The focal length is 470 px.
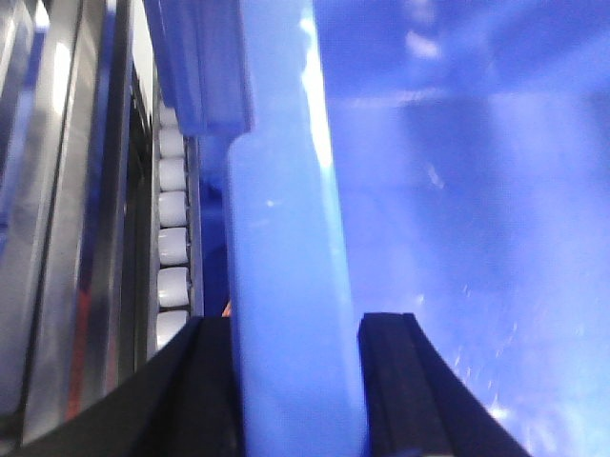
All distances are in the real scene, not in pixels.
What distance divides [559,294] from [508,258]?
0.115 feet

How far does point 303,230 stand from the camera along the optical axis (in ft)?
0.27

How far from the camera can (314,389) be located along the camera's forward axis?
76 millimetres

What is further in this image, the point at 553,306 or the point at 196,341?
the point at 553,306

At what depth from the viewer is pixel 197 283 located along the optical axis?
13.85 inches

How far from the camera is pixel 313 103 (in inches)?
3.63

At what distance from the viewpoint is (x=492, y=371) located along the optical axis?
0.26 metres

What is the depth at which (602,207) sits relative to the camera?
0.30 metres

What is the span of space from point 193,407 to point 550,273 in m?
0.26

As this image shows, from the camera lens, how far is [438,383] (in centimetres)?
8.2

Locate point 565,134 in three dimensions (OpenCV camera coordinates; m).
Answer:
(0.178, -0.049, 0.310)

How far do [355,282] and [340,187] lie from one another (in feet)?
0.19

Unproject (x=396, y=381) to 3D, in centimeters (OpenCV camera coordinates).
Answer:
(1.8, 3.0, 8.2)

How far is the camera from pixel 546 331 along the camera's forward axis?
0.27 meters

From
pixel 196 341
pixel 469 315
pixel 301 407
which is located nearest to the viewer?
pixel 301 407

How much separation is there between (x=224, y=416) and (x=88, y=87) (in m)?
0.42

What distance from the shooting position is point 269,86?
0.303 ft

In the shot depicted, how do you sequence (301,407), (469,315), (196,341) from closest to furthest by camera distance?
(301,407), (196,341), (469,315)

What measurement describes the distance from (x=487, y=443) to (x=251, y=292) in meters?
0.04

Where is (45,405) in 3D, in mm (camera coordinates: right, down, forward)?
(-153, 121, 295)

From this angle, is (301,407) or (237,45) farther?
(237,45)

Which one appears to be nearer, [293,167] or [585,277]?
[293,167]

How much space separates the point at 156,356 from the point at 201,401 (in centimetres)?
1.6
